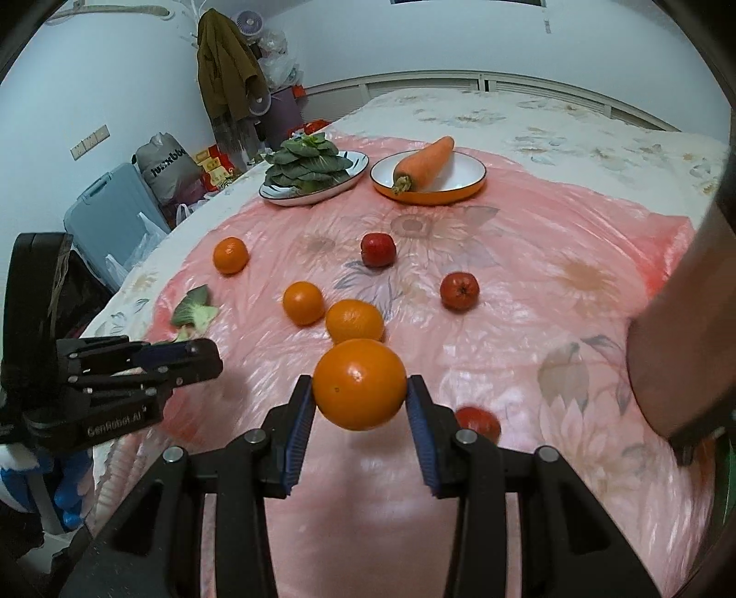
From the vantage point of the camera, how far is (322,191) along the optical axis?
1.238 ft

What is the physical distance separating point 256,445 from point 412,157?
377 mm

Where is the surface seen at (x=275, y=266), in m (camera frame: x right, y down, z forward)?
(-0.094, -0.046, 0.302)

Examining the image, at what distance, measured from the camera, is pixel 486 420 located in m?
0.139

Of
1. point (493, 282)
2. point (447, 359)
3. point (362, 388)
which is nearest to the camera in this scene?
point (362, 388)

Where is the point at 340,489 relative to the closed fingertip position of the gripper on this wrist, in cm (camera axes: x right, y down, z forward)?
(-1.3, 7.4, 1.8)

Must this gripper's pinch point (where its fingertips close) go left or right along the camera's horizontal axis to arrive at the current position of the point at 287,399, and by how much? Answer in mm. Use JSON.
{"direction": "left", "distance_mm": 55}

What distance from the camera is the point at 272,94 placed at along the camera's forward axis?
4.933 ft

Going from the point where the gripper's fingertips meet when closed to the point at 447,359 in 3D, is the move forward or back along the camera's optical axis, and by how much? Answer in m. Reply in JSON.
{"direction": "forward", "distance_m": 0.067}

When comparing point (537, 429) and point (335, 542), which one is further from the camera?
point (537, 429)

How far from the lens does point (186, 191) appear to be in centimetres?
123.3

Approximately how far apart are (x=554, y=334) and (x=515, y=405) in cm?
7.2

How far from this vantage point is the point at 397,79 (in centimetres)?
139.6

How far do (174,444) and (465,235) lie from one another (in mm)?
347

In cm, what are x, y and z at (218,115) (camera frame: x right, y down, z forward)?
(-84.6, -115.7, 124.7)

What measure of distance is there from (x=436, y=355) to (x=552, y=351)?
9.3 centimetres

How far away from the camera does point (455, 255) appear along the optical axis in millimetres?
264

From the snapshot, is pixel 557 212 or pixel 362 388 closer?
pixel 362 388

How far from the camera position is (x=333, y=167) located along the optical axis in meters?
0.389

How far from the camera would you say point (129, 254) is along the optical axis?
0.998 m

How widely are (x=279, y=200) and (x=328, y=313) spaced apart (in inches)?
10.18

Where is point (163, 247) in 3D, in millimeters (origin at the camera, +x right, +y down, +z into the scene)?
(-390, -121, 455)

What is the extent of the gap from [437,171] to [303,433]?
37.1 cm

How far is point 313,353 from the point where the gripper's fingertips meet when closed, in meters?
0.101

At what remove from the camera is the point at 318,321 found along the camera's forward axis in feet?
0.799

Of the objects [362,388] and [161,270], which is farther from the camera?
[161,270]

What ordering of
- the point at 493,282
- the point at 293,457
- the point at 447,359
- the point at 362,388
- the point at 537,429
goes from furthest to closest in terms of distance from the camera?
the point at 493,282
the point at 447,359
the point at 537,429
the point at 362,388
the point at 293,457
